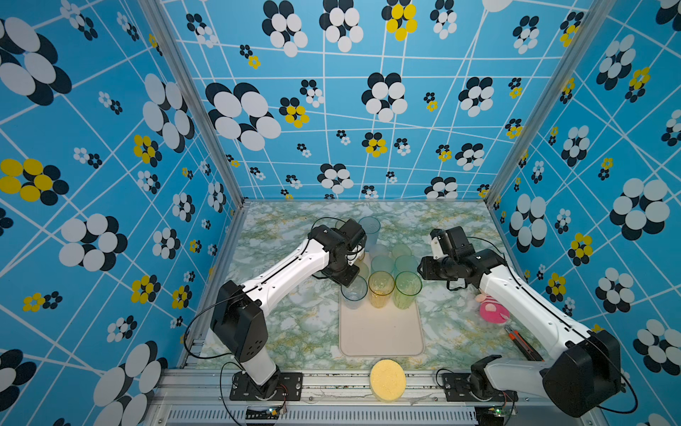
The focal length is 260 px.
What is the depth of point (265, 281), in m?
0.48
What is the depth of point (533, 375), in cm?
49.9
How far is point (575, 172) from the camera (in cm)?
80.1
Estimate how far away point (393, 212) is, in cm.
118.9
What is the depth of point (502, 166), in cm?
111.1
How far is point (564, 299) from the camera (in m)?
0.84
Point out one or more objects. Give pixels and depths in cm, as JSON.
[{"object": "green glass left column", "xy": [406, 282], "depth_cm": 83.0}, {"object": "yellow round sponge", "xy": [388, 382], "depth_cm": 73.5}]
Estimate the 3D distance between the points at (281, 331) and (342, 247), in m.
0.46
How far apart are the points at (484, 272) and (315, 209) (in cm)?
80.0
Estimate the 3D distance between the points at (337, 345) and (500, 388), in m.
0.44
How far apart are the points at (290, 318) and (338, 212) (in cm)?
50.0
